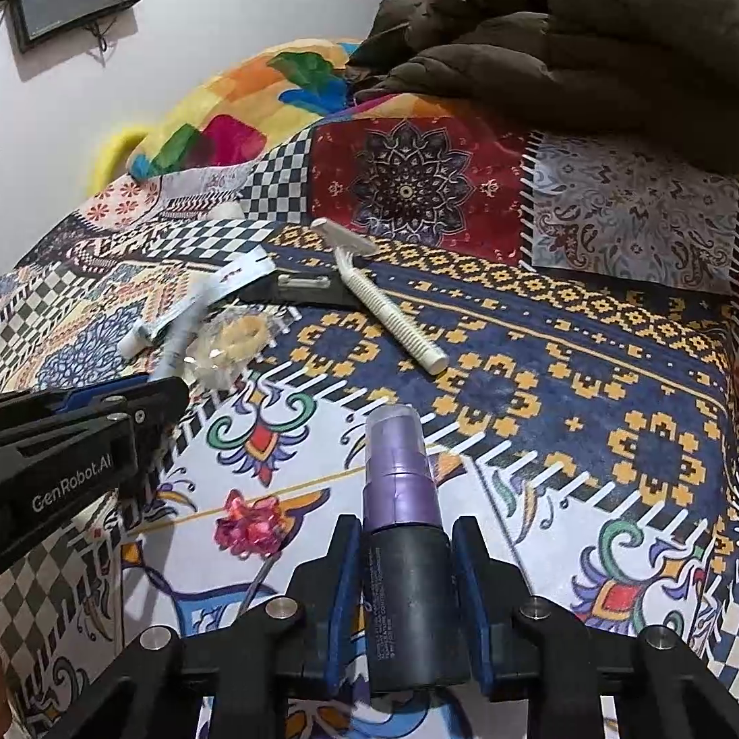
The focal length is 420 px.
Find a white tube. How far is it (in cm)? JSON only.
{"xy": [190, 312], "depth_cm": 20.2}
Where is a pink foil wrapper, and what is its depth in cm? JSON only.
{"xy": [252, 524], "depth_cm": 13.6}
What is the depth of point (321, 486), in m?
0.142
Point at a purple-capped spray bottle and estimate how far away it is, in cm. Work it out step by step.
Pixel: (409, 560)
Opposite edges: (366, 552), (450, 542)
Size in the image = √((450 − 366)² + (552 − 542)²) = 85 px
Actual size ≈ 2.2 cm
Depth = focal length × actual size / size in the image = 420 × 2.2 / 85 = 10.9 cm
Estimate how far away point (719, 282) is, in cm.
19.2
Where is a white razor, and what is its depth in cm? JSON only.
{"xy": [380, 297], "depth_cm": 18.1}
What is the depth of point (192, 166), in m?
0.449
